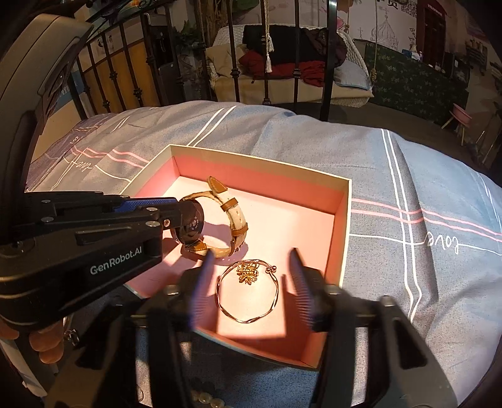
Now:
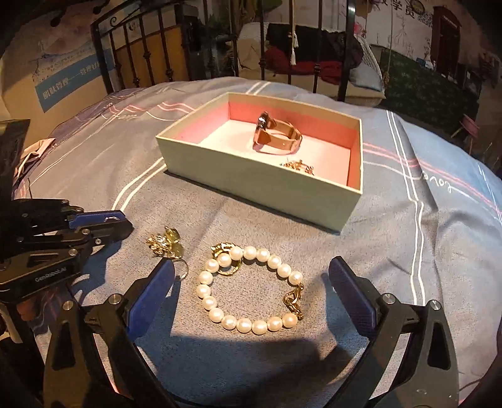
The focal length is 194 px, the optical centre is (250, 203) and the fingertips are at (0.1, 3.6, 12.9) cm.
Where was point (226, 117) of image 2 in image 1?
[174, 174]
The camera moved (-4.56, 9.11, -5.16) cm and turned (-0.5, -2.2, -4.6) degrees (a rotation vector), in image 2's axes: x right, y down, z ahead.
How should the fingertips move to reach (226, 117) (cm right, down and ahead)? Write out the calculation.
Same point in image 1: (174, 174)
Lens distortion: too large to triangulate
Depth: about 28.0 cm
Right of the camera: about -3.8 cm
Down from the camera: about -13.4 cm
Offset = (right, down, depth) - fingertips = (-3.8, -13.4, 28.0) - (0.1, 3.6, 12.9) = (-3.9, -17.0, 15.1) cm
If I closed now, would that point be between the fingertips? no
